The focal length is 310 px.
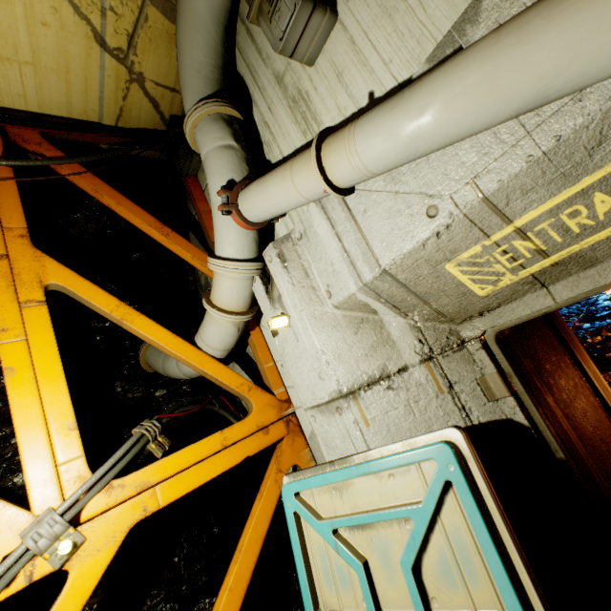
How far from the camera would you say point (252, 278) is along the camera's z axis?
10.9ft

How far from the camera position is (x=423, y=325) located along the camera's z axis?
2494 mm

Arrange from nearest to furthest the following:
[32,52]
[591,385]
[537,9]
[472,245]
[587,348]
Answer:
[537,9]
[472,245]
[591,385]
[32,52]
[587,348]

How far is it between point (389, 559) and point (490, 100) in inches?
106

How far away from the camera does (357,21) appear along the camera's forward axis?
2.32m

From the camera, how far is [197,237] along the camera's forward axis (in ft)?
17.3

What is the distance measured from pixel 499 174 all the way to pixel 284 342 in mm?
2210

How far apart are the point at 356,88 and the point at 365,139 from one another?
102cm

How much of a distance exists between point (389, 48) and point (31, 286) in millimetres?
3812

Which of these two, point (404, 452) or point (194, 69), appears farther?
point (194, 69)

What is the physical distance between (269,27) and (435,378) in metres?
3.14

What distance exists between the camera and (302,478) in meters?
2.53

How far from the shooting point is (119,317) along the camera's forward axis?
335cm

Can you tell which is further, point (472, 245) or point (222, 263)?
point (222, 263)

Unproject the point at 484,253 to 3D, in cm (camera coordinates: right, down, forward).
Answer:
(111, -32, 190)

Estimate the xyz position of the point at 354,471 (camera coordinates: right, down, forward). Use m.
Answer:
(0.36, 1.21, 2.23)

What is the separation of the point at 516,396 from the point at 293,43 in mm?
3240

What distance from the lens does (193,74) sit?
310 centimetres

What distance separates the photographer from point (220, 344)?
11.8 ft

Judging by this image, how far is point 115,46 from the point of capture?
3623mm

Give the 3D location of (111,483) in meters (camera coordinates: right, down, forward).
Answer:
(-1.73, 1.58, 2.71)

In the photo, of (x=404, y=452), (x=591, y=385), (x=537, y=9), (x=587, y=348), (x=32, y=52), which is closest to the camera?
(x=537, y=9)
